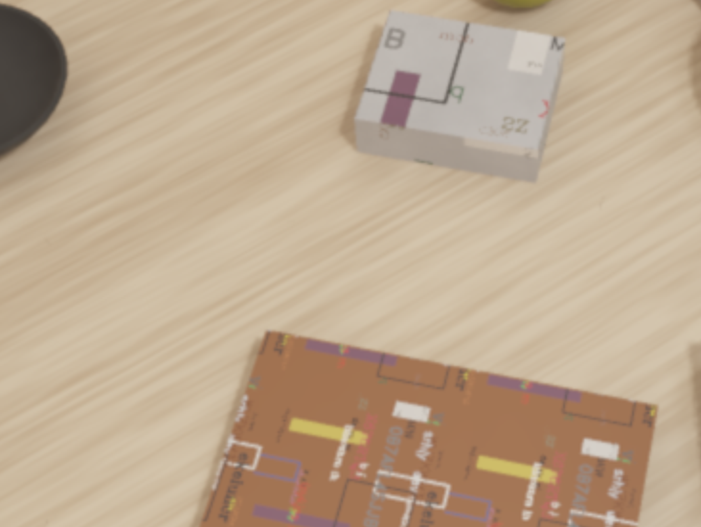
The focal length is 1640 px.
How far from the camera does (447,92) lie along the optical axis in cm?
77.2

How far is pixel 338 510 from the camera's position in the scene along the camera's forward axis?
666 millimetres

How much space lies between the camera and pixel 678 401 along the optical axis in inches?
27.73

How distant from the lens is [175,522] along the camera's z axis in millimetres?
687

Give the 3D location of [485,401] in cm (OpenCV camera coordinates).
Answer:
(5.7, 5.8, 69.0)

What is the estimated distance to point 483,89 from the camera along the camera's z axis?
772 mm

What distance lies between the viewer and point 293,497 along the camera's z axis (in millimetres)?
671

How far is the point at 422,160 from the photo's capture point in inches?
30.71

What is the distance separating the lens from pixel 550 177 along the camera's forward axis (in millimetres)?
775

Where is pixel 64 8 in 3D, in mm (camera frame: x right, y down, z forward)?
(-147, -131, 851)

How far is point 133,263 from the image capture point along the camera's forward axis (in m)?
0.760
